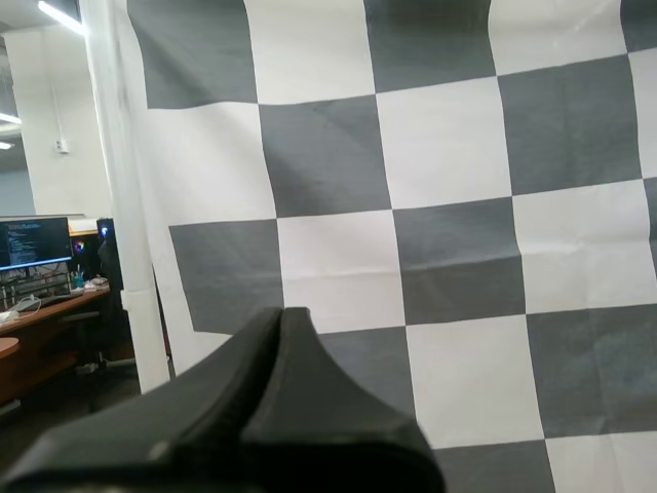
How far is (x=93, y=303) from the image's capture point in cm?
275.9

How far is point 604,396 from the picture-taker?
1.596ft

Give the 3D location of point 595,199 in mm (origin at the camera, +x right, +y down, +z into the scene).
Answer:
(318, -56, 483)

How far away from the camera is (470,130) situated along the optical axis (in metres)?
0.495

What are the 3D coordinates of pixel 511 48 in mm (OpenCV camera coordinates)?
(216, -241, 484)

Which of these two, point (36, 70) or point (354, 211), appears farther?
point (36, 70)

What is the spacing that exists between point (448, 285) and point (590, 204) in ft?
0.651

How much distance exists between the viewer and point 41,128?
11.447 feet

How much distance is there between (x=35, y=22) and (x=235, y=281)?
417.8cm

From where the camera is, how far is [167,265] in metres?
0.513

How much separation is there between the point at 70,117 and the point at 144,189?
377.5 cm

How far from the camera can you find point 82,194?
3514mm

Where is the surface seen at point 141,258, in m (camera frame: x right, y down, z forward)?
(-0.240, 0.016, 0.491)

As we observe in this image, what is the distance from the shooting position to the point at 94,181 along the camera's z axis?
349.7 cm

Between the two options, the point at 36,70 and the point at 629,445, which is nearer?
the point at 629,445

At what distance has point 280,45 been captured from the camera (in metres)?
0.500

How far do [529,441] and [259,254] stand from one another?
1.345 ft

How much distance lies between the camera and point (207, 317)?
51.7cm

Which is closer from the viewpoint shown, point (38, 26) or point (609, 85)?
point (609, 85)

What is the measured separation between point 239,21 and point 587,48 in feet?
1.402

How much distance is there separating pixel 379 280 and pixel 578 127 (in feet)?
1.004
